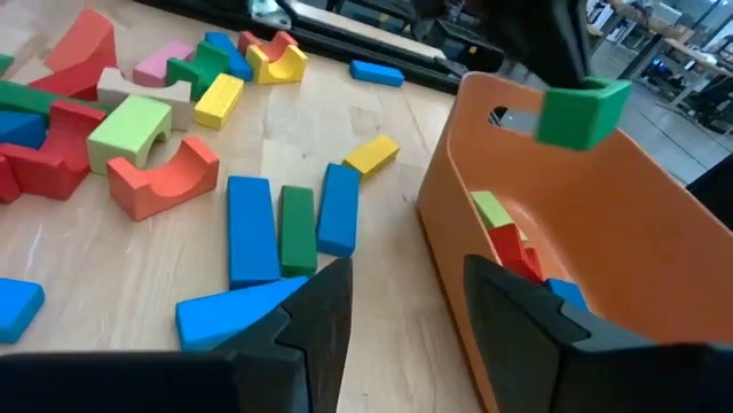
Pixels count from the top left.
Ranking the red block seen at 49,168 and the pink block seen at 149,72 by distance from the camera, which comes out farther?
pink block
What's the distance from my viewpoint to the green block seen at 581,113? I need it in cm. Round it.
20
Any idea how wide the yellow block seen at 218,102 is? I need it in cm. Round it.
3
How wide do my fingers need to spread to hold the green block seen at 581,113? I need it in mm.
44
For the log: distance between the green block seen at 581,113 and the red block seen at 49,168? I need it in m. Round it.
0.29
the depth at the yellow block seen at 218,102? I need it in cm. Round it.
32
